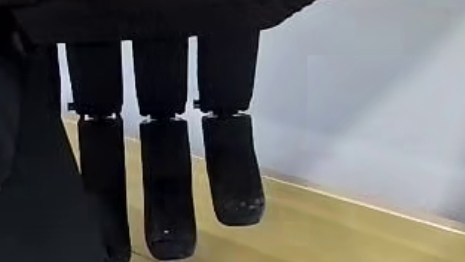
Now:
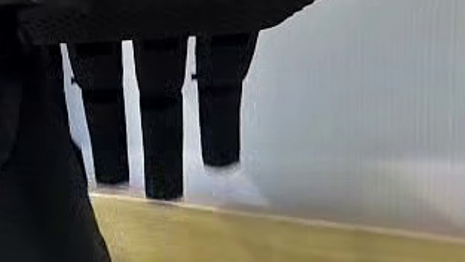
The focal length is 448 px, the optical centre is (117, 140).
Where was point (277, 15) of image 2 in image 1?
on the gripper
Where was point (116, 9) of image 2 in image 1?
on the gripper
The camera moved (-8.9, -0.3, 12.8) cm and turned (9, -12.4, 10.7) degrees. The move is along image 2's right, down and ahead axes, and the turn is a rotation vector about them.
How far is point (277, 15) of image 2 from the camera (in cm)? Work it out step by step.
Match in image 1: it moves with the camera, so can't triangulate
Depth ≈ 7.3 cm
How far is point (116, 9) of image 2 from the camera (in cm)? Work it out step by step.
Match in image 1: it moves with the camera, so can't triangulate
Depth ≈ 6.5 cm
